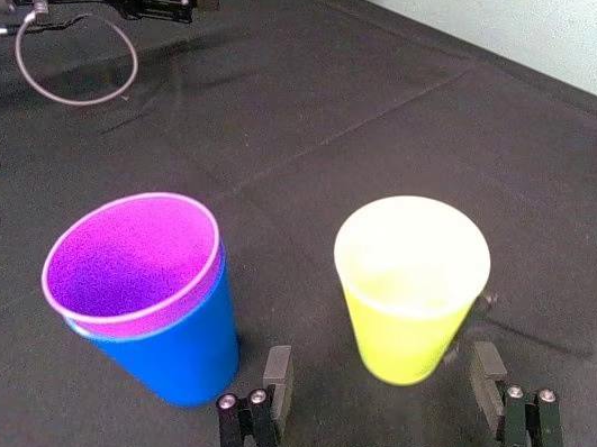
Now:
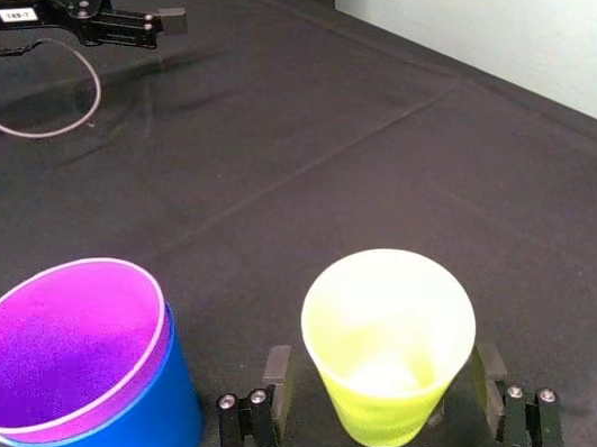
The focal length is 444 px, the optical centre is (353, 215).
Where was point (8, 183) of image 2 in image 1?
[51, 148]
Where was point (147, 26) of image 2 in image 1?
[184, 1]
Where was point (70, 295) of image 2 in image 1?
[132, 226]
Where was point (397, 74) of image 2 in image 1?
[414, 56]
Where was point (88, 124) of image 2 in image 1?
[122, 97]
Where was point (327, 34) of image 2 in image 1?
[347, 18]
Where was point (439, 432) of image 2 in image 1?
[454, 368]
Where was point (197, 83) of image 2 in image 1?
[223, 62]
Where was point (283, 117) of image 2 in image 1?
[306, 93]
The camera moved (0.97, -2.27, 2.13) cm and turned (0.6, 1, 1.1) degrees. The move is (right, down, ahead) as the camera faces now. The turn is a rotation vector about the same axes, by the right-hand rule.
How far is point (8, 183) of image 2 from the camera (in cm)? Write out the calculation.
Match in image 1: (51, 148)
Lens distortion: small
Without the rotation = (51, 148) rotated by (-0.6, -1, -1.1) degrees = (39, 158)
Disparity in x = 39 − 8 = 31 px
Pixels from centre = 39 − 353 = -314 px
Depth = (focal length × move right − pixels from centre × move ahead) ÷ disparity = (444 × 0.97 − (-314) × 2.13) ÷ 31 = (430.68 − (-668.82)) ÷ 31 = 1099.5 ÷ 31 = 35.5 cm
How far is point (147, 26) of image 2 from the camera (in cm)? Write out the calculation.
Match in image 1: (184, 1)
Lens distortion: small
Without the rotation = (184, 1) rotated by (-0.6, -1, -1.1) degrees = (172, 9)
Disparity in x = 172 − 147 = 25 px
Pixels from centre = 172 − 353 = -181 px
Depth = (focal length × move right − pixels from centre × move ahead) ÷ disparity = (444 × 0.97 − (-181) × 2.13) ÷ 25 = (430.68 − (-385.53)) ÷ 25 = 816.21 ÷ 25 = 32.6 cm
